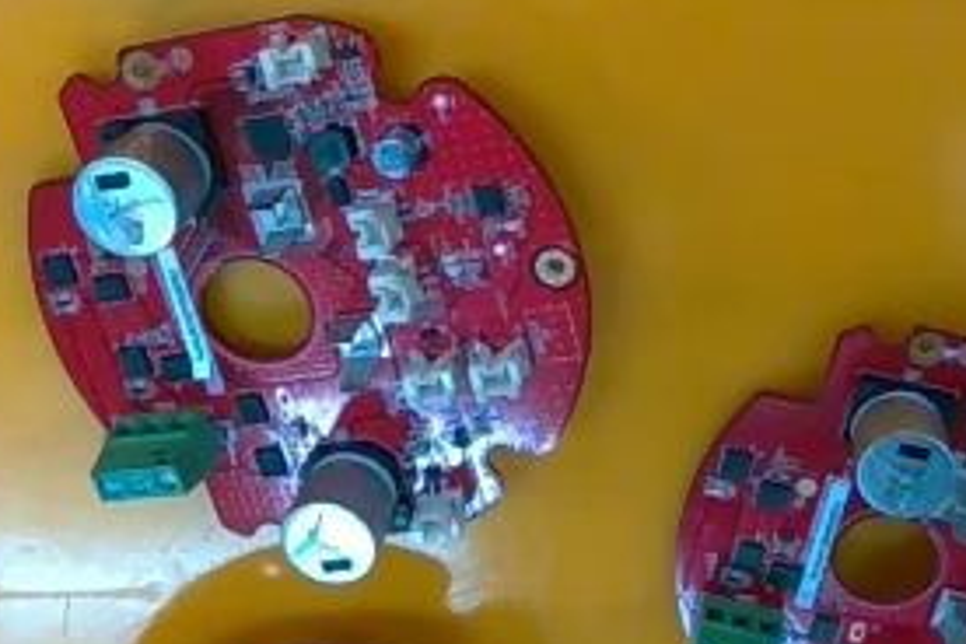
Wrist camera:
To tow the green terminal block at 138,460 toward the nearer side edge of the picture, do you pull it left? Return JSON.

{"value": "yes"}

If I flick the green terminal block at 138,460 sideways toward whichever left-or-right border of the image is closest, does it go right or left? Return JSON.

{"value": "left"}

